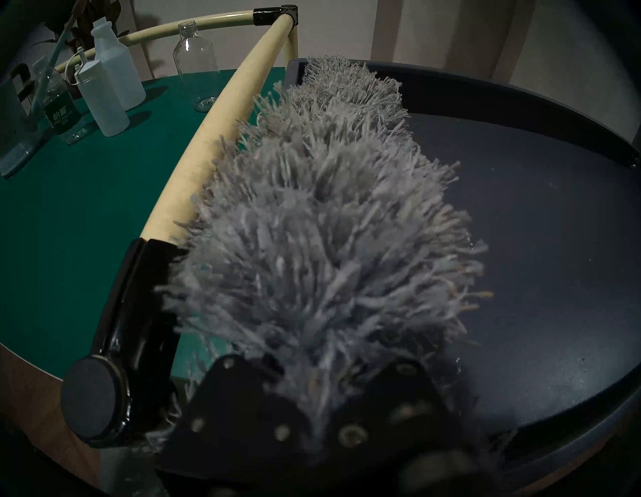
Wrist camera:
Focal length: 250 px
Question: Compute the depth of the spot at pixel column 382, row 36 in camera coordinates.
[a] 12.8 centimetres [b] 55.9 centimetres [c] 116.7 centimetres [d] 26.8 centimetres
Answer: c

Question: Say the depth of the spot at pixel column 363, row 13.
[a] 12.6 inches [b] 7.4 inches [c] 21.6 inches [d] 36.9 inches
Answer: d

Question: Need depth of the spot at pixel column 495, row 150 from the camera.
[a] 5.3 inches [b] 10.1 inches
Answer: b

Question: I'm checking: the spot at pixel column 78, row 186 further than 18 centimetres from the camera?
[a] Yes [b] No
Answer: a

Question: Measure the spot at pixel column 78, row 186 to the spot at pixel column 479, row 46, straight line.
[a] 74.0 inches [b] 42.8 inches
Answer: a

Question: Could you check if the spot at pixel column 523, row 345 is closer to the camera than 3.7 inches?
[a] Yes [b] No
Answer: b

